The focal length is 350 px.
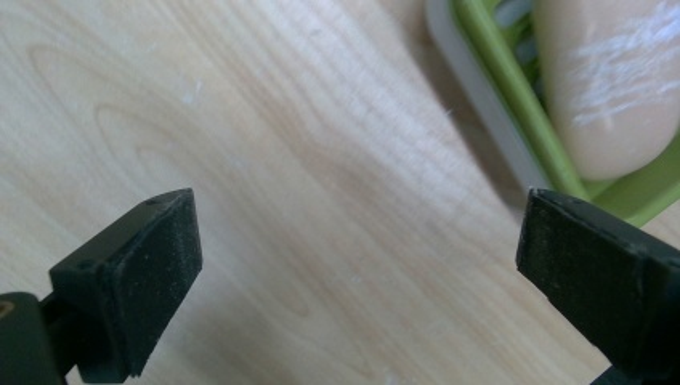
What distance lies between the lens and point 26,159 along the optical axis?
13.9 centimetres

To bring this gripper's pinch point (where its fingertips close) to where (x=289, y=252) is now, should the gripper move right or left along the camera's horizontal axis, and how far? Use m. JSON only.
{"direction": "left", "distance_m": 0.032}

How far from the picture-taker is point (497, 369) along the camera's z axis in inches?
7.25

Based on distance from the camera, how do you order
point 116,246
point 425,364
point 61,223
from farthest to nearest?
point 425,364 > point 61,223 > point 116,246

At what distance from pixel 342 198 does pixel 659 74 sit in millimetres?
126

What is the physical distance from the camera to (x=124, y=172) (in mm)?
144

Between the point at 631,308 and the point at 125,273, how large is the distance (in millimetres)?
90

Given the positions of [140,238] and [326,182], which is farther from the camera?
[326,182]

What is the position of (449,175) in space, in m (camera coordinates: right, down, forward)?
(0.051, -0.008, 0.160)

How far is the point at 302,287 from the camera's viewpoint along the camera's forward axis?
0.163 m

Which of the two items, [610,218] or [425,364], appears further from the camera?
[425,364]

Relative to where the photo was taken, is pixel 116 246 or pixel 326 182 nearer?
pixel 116 246

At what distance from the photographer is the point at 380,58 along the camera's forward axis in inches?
5.75

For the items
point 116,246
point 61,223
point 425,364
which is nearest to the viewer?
point 116,246

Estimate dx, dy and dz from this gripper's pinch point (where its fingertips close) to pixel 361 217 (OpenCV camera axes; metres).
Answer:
(0.001, 0.005, 0.047)

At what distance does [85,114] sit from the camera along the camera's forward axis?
13.8 cm

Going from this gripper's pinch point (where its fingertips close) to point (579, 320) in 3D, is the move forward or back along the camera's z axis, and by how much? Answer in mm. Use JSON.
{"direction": "back", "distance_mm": 40}

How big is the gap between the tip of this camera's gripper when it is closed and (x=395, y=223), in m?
0.053

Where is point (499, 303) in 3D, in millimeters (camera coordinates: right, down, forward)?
(82, 57, 177)

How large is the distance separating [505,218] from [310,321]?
0.106 metres

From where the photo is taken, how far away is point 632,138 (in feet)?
0.429

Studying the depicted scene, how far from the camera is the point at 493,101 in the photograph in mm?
130

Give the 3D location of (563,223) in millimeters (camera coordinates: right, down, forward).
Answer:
(49, 7, 75)

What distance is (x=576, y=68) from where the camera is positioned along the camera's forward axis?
0.124m

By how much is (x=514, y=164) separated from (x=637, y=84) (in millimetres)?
50

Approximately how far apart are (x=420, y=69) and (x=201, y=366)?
16.9 centimetres
